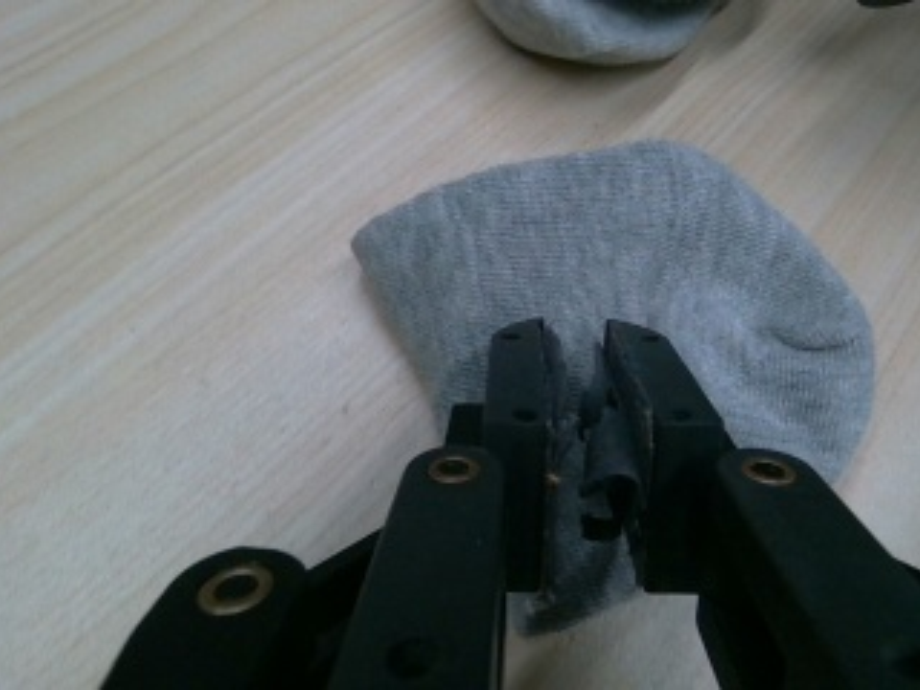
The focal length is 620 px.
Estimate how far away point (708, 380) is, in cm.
9.9
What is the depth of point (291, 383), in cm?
11.4
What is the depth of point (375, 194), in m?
0.14
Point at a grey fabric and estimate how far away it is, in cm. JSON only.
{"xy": [602, 33], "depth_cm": 14.6}
